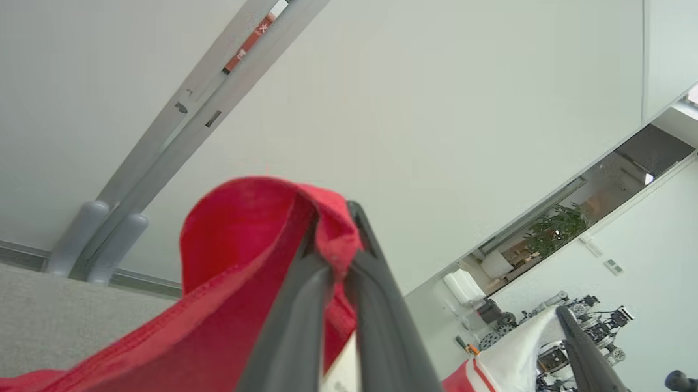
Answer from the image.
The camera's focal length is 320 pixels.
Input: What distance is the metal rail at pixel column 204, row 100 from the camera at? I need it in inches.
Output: Its depth is about 18.7 inches.
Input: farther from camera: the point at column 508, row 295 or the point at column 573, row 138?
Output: The farther one is the point at column 508, row 295.
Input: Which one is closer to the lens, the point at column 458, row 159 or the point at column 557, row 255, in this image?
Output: The point at column 458, row 159.
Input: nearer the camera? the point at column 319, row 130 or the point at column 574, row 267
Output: The point at column 319, row 130, by the look of it.
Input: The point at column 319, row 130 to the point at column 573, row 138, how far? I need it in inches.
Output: About 29.3 inches.
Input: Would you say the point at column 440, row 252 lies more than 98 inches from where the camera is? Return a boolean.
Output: False
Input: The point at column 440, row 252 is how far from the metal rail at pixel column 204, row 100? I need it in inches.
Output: About 33.6 inches, straight-line.
